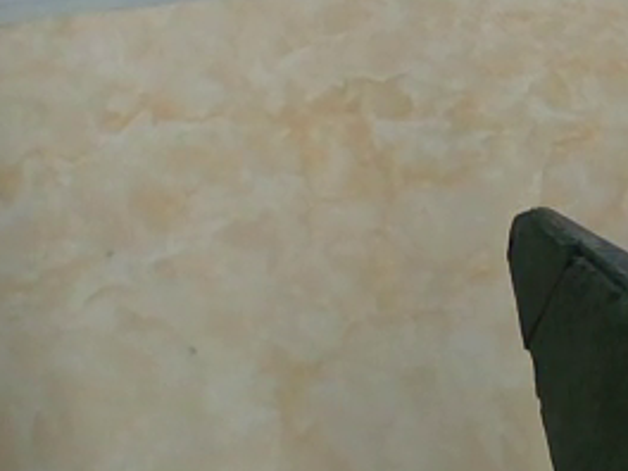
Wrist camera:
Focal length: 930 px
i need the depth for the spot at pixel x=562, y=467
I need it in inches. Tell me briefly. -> In this image, the depth of the spot at pixel x=562, y=467 is roughly 5.4in.
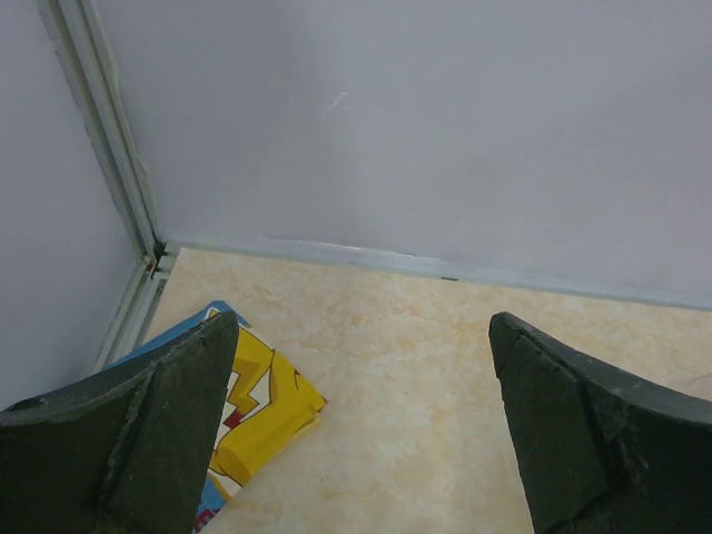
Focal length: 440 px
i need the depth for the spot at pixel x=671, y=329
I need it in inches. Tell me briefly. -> In this image, the depth of the spot at pixel x=671, y=329 is roughly 26.4in.
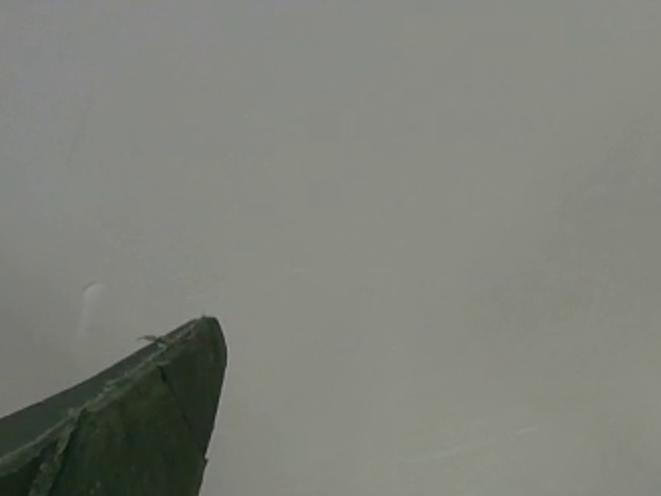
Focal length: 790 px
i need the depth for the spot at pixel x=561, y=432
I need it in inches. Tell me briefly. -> In this image, the depth of the spot at pixel x=561, y=432 is roughly 18.0in.
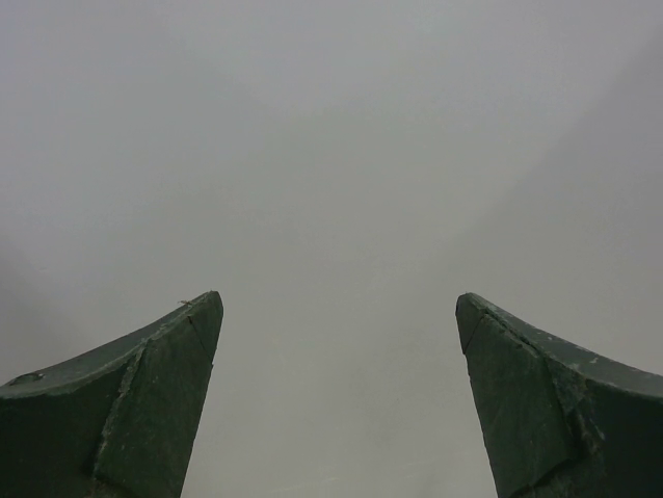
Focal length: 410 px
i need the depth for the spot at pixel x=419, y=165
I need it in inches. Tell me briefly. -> In this image, the depth of the spot at pixel x=419, y=165 is roughly 17.1in.
